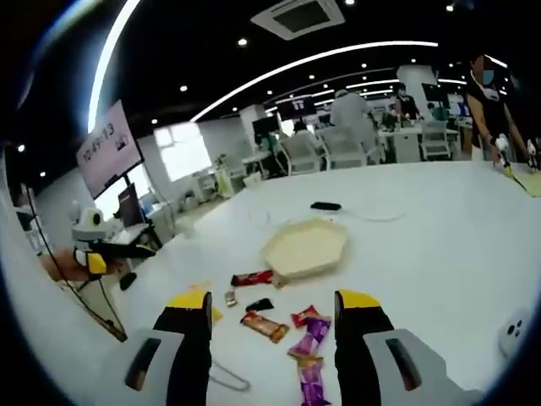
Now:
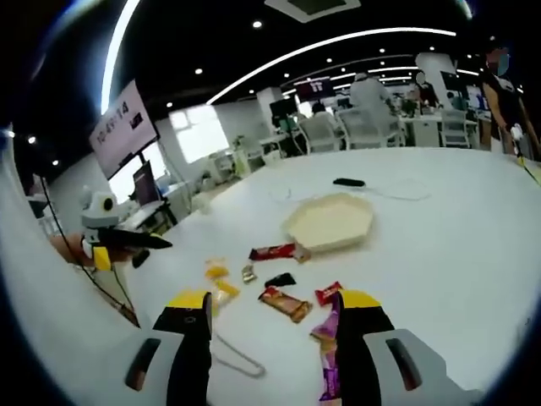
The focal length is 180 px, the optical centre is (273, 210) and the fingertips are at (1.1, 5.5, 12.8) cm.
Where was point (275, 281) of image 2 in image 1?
[255, 306]
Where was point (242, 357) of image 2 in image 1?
[228, 374]
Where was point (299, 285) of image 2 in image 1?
[277, 309]
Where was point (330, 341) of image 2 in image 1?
[306, 358]
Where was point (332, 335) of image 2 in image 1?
[308, 353]
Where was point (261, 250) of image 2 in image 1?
[242, 276]
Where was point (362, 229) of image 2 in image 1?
[335, 255]
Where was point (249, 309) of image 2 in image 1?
[233, 332]
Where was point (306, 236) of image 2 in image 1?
[282, 263]
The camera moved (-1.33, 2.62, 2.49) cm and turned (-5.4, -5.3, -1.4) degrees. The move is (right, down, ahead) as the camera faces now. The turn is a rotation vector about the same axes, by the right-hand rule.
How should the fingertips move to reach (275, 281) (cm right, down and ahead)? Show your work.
Same point in image 1: (255, 306)
Lens distortion: too large to triangulate
Depth by eye ≈ 29.2 cm
Right of the camera ≈ 0.4 cm
Down from the camera ≈ 12.3 cm
Offset = (right, down, depth) - fingertips = (0.4, 12.3, 29.2) - (1.1, 5.5, 12.8) = (-0.7, 6.8, 16.4) cm
If I closed now, would that point be between the fingertips? no
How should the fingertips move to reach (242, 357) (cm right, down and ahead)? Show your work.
Same point in image 1: (228, 374)
Lens distortion: too large to triangulate
Depth by eye ≈ 18.3 cm
Right of the camera ≈ -4.4 cm
Down from the camera ≈ 20.5 cm
Offset = (right, down, depth) - fingertips = (-4.4, 20.5, 18.3) - (1.1, 5.5, 12.8) = (-5.5, 15.0, 5.5) cm
If I closed now, would that point be between the fingertips? no
